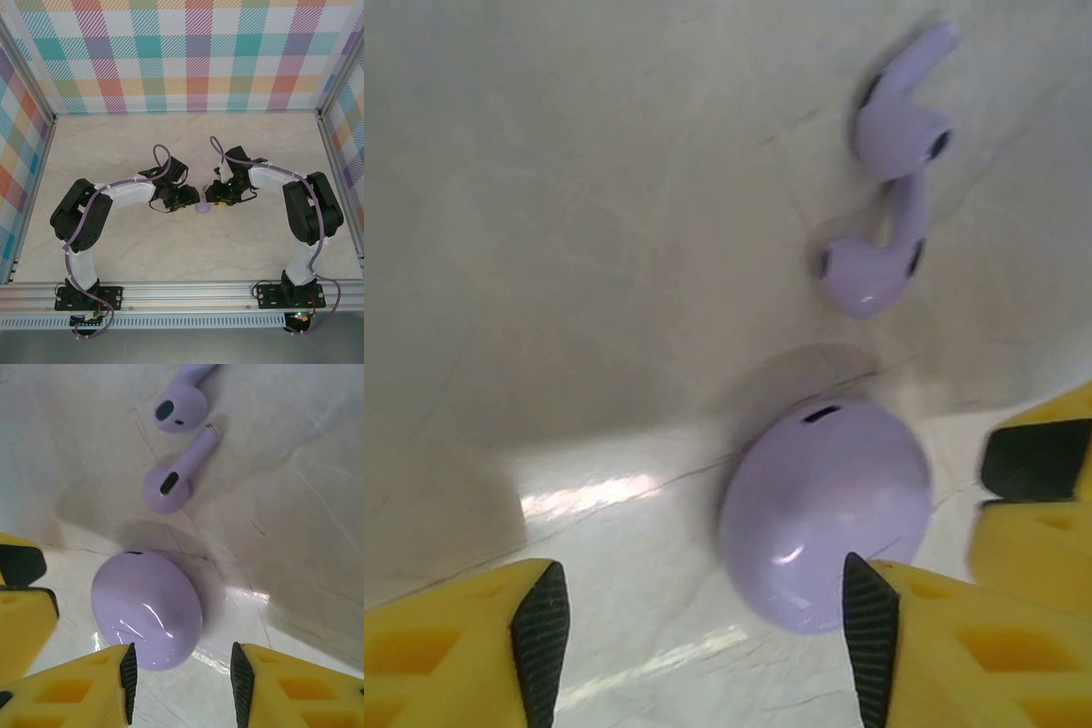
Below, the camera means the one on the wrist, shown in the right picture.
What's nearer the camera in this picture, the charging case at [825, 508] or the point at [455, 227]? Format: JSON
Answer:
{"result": "point at [455, 227]"}
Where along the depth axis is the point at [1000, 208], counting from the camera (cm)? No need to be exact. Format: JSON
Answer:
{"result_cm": 15}
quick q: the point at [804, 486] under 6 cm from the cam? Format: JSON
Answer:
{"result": false}
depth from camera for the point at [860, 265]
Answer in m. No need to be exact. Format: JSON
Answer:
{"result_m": 0.11}
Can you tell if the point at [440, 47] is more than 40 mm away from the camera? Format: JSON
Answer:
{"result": true}
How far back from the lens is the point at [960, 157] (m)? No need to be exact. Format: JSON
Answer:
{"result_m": 0.13}
